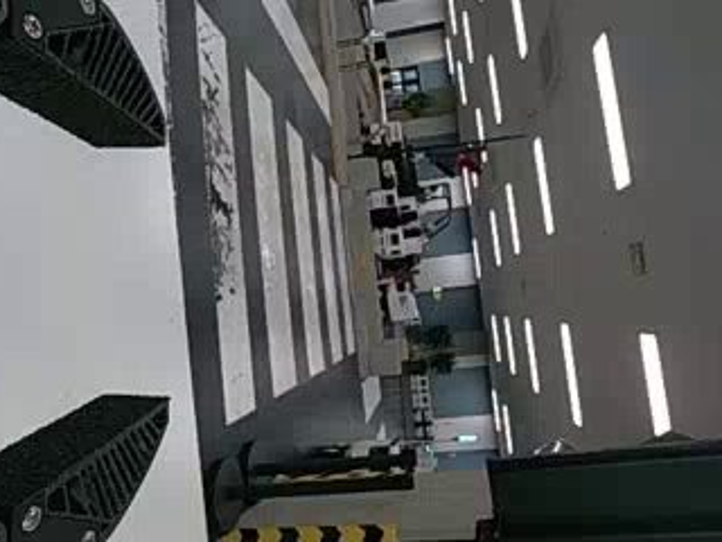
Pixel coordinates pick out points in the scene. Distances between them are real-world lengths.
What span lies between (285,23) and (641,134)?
3237 millimetres

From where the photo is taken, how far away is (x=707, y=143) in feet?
9.26

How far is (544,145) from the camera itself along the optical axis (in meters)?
6.18

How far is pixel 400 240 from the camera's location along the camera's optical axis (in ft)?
31.45

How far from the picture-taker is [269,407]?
3.06 m

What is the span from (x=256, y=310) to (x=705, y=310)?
275.0cm

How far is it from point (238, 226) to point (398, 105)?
502.14 inches

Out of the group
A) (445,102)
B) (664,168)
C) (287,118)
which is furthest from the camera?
(445,102)

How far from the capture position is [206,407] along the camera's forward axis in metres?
2.22

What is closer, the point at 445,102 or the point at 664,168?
the point at 664,168

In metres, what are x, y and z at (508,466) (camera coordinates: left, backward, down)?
(-0.442, -1.485, 0.588)

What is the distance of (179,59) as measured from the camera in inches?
92.30

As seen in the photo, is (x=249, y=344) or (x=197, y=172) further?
(x=249, y=344)

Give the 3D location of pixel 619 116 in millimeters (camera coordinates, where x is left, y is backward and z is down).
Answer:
(-2048, -3930, -1230)

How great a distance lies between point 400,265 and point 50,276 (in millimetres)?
9331

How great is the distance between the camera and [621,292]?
4.31 metres

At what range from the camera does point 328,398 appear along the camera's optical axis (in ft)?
15.16

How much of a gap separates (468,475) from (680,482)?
1.52m

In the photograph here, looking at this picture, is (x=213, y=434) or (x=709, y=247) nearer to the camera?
(x=213, y=434)

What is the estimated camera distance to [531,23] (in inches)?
240.21

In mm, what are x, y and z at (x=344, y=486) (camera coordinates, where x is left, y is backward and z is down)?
(77, -2144, 946)

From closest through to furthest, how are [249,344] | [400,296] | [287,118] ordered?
[249,344] < [287,118] < [400,296]

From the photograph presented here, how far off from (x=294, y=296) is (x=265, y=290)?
692mm
